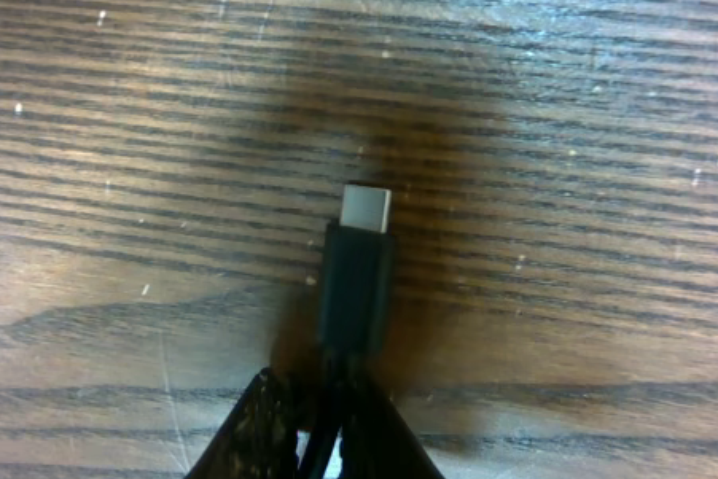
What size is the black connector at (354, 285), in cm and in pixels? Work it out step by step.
Physical size ≈ 2.9 cm
Edge pixels: (347, 357), (366, 186)
Size in pixels = √((366 - 347)² + (357 - 186)²) = 172 px
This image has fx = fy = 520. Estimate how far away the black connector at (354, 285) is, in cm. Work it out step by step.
Distance = focal length × physical size / size in pixels = 520 × 2.9 / 172 = 8.8 cm
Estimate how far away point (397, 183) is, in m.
0.089
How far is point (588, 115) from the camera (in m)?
0.082
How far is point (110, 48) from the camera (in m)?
0.092
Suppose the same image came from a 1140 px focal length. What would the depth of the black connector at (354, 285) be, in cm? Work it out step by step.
Distance = focal length × physical size / size in pixels = 1140 × 2.9 / 172 = 19.2 cm
